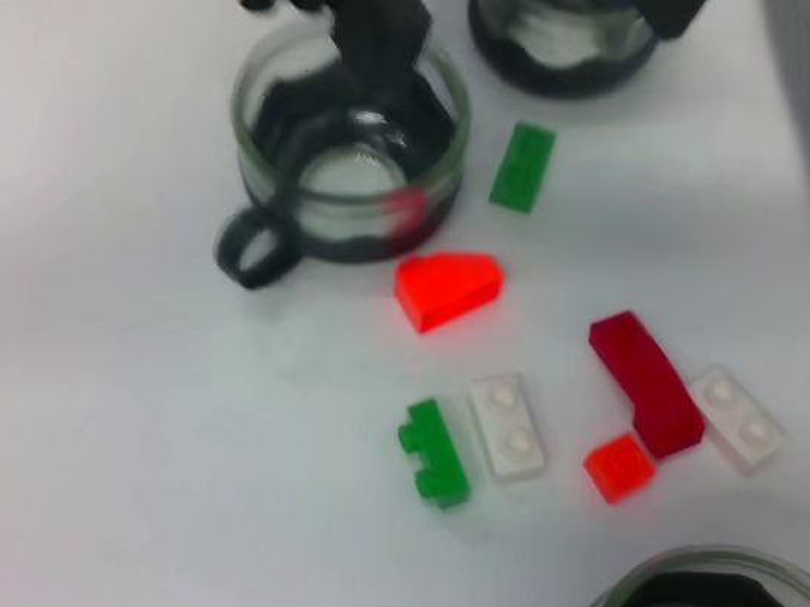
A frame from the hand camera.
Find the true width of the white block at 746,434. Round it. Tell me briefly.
To grasp the white block at 746,434, the gripper must open about 2 centimetres.
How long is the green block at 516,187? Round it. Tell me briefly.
End to end, the green block at 516,187 spans about 3 centimetres.
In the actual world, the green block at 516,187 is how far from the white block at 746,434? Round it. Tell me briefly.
Straight-line distance, the green block at 516,187 to the white block at 746,434: 12 centimetres.
